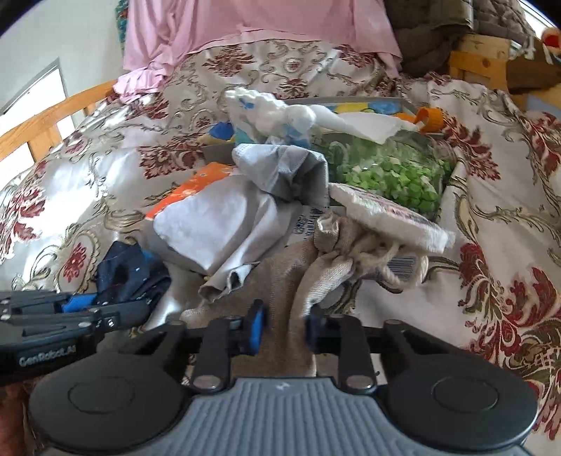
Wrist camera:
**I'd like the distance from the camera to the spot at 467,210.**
7.6 inches, roughly.

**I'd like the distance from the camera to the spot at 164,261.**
7.9 inches, roughly.

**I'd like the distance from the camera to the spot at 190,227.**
7.5 inches, roughly.

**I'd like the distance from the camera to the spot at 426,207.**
8.4 inches, roughly.

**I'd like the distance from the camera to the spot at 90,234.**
8.6 inches, roughly.

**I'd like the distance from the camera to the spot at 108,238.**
8.4 inches, roughly.

